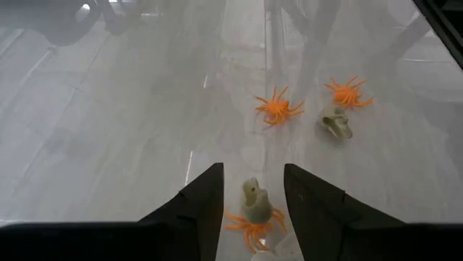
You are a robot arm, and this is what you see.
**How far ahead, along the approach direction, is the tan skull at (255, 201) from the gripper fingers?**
0.7 centimetres.

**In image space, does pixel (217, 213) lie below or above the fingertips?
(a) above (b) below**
b

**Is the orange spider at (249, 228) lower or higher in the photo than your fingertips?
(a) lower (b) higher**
a

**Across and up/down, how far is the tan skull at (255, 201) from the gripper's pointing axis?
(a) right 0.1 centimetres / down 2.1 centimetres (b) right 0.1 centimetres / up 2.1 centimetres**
a

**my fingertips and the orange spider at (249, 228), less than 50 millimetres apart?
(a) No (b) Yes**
b

